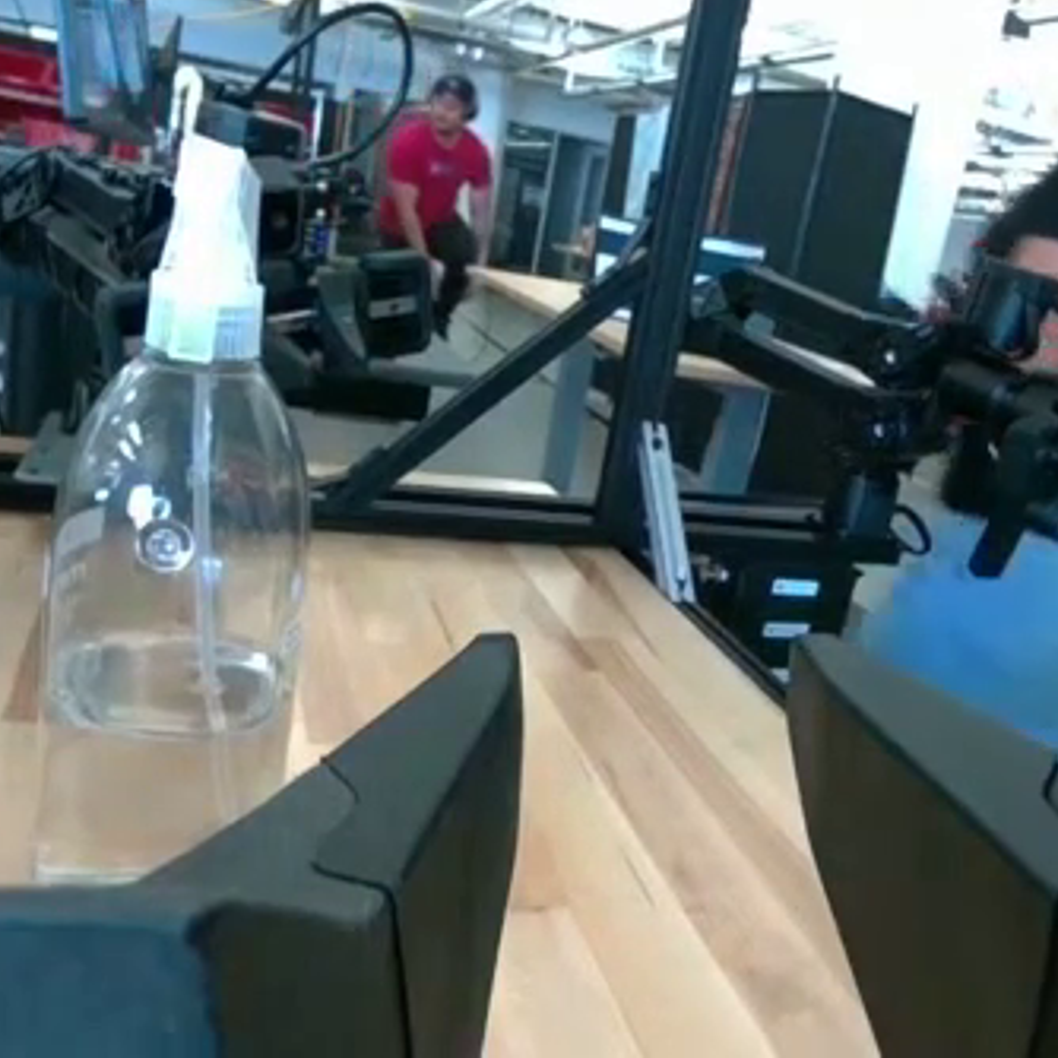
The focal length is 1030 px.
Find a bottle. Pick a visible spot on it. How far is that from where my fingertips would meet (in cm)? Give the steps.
Where the fingertips would meet: pixel (661, 677), depth ≈ 11.0 cm
Bottle: pixel (172, 578), depth ≈ 29.3 cm
Ahead = object depth - fingertip depth = 29.3 - 11.0 = 18.3 cm
Right of the fingertips ≈ -12.3 cm
Down from the fingertips ≈ 0.4 cm
Straight-line distance = sqrt(ahead^2 + right^2 + down^2) = sqrt(18.3^2 + (-12.3)^2 + 0.4^2) = 22.1 cm
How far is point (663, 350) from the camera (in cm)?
81.2
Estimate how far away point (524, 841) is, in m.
0.431
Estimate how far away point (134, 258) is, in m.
0.638
